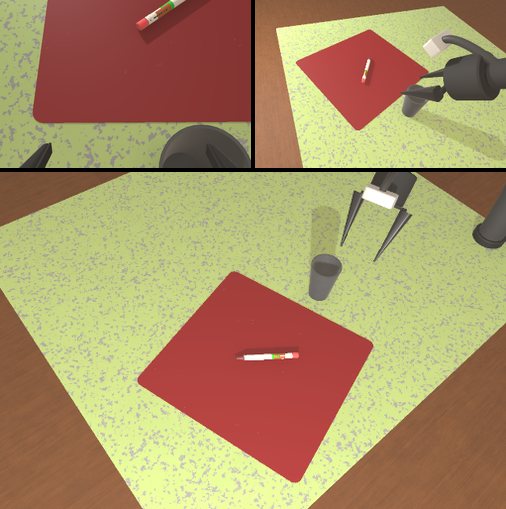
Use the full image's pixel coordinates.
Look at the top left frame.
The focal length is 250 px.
[request] Estimate the distance from the camera to the cup @ (194,164).
A) 94 millimetres B) 290 millimetres C) 199 millimetres D) 136 millimetres
[reply] B
[request] I need to line up with the cup @ (194,164). How far sideways?
A) 78 millimetres right B) 78 millimetres left
[reply] A
[request] What 3D move, in the hand's own frame, puts the fingertips on the marker @ (172,4)?
A) 64 millimetres right, 58 millimetres down, 276 millimetres forward B) 64 millimetres left, 58 millimetres up, 276 millimetres forward C) 64 millimetres right, 58 millimetres up, 276 millimetres forward D) 64 millimetres left, 58 millimetres down, 276 millimetres forward
[reply] C
